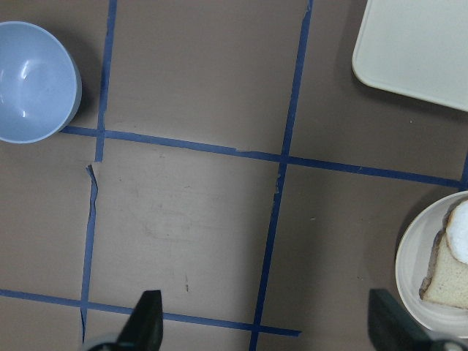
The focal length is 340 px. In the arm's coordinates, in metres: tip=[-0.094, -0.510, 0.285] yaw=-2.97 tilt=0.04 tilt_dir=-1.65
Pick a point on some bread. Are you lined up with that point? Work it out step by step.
Bread: pixel (444, 287)
Where the gripper would land: (245, 203)
Gap right in the image ≈ 0.258 m
Gap up in the image ≈ -0.116 m
Image right, in the arm's axes = (cos(yaw), sin(yaw)) = (cos(-2.97), sin(-2.97)) = (-0.985, -0.171)
Image up, in the arm's axes = (-sin(yaw), cos(yaw)) = (0.171, -0.985)
Move = gap right · image right + gap up · image up = 0.258 · (-0.985, -0.171) + (-0.116) · (0.171, -0.985) = (-0.274, 0.070) m
New position = tip + move = (-0.094, -0.510) + (-0.274, 0.070) = (-0.368, -0.440) m
Distance to move = √((-0.274)² + 0.070²) = 0.283 m
Lined up (within 0.02 m)? 0.283 ≥ 0.02, so no
